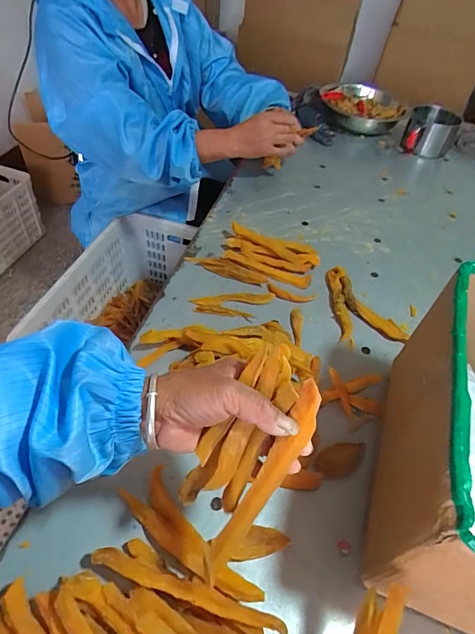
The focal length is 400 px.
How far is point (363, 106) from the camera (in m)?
1.118
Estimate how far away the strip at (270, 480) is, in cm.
33.7
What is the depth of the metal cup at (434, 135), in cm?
107.2
